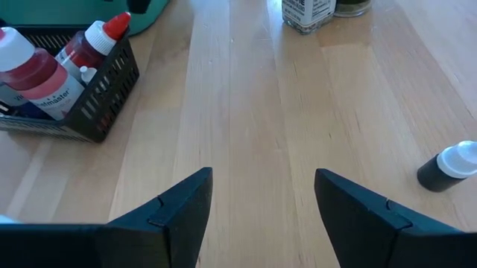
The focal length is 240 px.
In the picture, does the path from the red-capped bottle at (88, 48) to the black bin at (85, 126) go down or up?
1) up
2) down

2) down

Moving left or right — which one takes the gripper away from the red-capped bottle at (88, 48)?
1) left
2) right

2) right

From the camera's viewpoint, is the black bin at (85, 126) to the left of the gripper?
1) No
2) Yes

2) Yes

